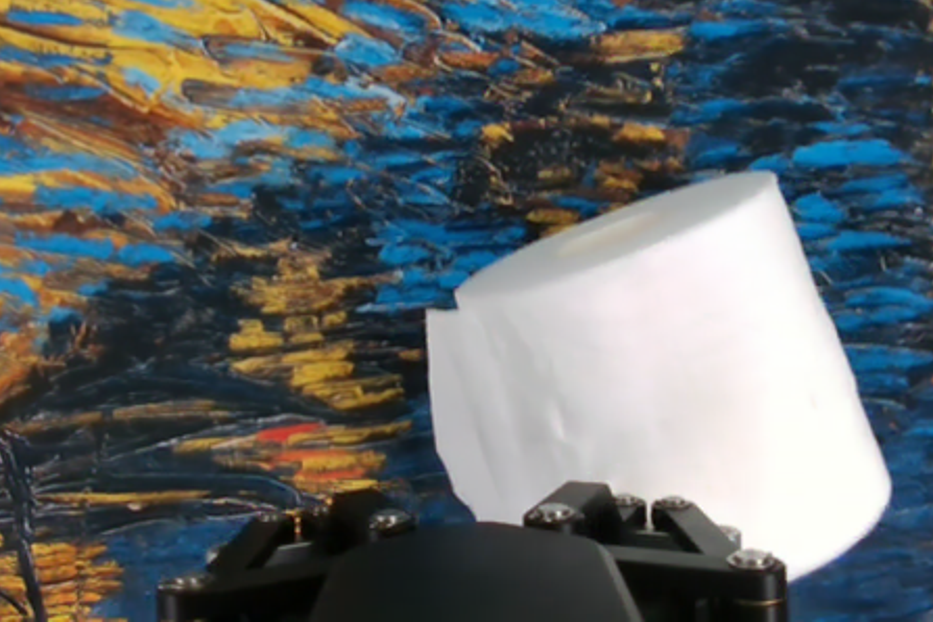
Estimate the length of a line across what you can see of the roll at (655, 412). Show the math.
Real size ~ 12.7 cm
Edge pixels: (456, 492), (837, 341)
Size in the image = sqrt((837 - 456)**2 + (492 - 341)**2) = 410 px
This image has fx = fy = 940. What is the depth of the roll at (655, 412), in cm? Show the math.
Distance = focal length * real size / size in the image = 940 * 12.7 / 410 = 29.1 cm
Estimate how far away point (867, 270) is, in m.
0.37
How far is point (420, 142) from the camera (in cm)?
36.4
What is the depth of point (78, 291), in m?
0.37
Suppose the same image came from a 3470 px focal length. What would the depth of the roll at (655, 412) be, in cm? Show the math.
Distance = focal length * real size / size in the image = 3470 * 12.7 / 410 = 107.5 cm
